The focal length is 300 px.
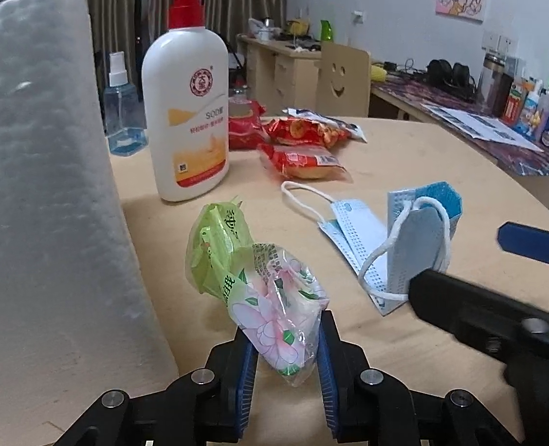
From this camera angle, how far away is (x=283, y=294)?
10.9 cm

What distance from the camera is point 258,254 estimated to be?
113 millimetres

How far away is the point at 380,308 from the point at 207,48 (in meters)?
0.220

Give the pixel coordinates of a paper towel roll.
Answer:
(6,220)

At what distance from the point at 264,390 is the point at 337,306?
0.232 feet

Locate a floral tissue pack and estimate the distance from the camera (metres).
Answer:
[279, 322], 0.103 metres

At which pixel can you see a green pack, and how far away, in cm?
[218, 244], 10.9 cm

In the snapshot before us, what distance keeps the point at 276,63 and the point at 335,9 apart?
828 millimetres

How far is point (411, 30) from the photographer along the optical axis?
120.5cm

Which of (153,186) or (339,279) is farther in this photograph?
(153,186)

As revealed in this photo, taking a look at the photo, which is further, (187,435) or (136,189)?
(136,189)

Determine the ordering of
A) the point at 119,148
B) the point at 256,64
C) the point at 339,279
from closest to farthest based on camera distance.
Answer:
the point at 339,279
the point at 119,148
the point at 256,64

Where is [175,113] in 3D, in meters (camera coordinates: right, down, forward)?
(-0.074, -0.082, 0.206)

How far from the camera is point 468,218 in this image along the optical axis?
0.880 ft

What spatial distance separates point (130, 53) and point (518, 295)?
3.662 meters

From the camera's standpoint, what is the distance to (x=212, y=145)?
0.247m

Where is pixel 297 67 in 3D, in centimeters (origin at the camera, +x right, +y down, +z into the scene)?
(11.2, -80.1, 139.4)

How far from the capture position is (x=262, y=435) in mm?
114

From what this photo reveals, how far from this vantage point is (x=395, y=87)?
0.805m

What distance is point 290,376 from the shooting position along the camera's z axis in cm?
9.7
